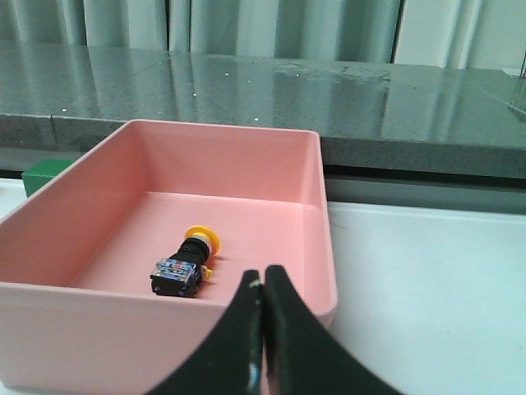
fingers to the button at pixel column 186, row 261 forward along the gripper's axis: 21.6 centimetres
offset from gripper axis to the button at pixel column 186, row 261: left 6.8 centimetres / down 11.6 centimetres
